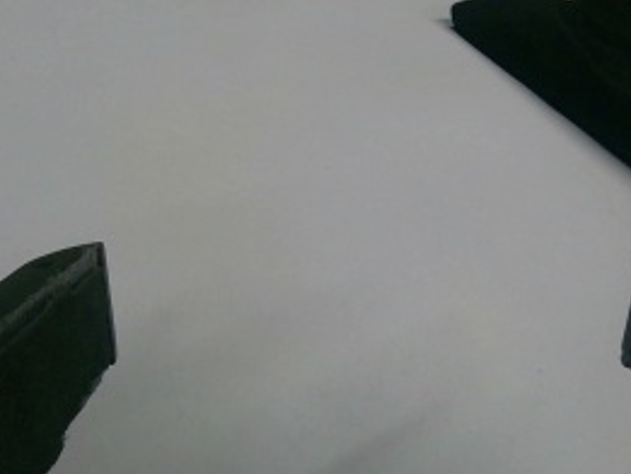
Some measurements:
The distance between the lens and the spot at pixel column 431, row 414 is 17 cm.
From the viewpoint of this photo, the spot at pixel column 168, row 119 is 24 cm away.
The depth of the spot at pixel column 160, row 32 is 29 cm.
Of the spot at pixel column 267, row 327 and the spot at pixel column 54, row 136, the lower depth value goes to the spot at pixel column 267, row 327.
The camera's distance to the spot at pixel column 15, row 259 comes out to 17 cm.
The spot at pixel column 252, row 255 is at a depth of 20 cm.
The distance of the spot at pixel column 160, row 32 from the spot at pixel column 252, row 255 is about 17 cm.
